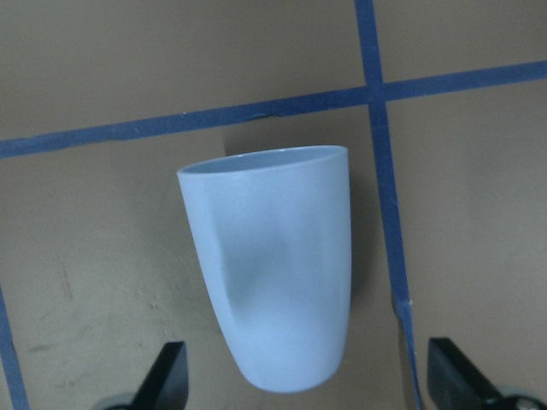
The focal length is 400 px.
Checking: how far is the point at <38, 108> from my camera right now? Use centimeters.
22.1 cm
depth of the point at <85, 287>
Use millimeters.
234 mm
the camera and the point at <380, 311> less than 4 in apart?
no
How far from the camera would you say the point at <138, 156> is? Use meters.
0.225 m
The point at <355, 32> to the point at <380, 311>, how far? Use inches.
6.3 in
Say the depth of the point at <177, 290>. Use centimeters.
23.4 cm
